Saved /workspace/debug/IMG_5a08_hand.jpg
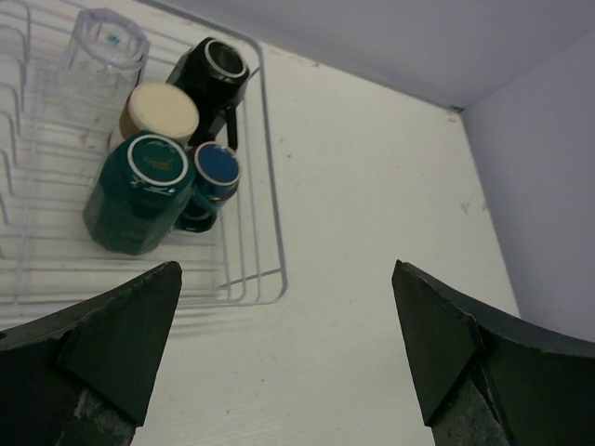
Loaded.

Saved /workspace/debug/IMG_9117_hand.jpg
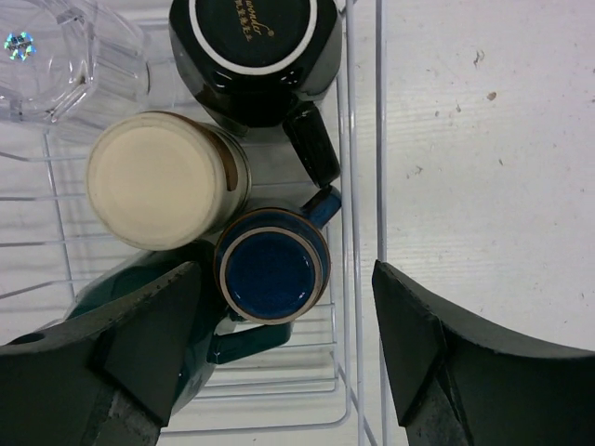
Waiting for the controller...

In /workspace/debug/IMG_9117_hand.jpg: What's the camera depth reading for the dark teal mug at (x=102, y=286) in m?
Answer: Approx. 0.170 metres.
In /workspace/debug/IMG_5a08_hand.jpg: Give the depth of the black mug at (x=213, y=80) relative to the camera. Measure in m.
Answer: Approx. 0.369 metres.
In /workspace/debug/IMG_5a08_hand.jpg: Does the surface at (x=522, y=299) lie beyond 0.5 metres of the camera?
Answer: Yes.
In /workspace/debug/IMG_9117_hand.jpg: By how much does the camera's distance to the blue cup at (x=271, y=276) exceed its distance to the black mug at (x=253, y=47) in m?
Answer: Approx. 0.047 metres.
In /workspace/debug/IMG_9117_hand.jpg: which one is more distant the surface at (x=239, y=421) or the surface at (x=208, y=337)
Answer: The surface at (x=239, y=421).
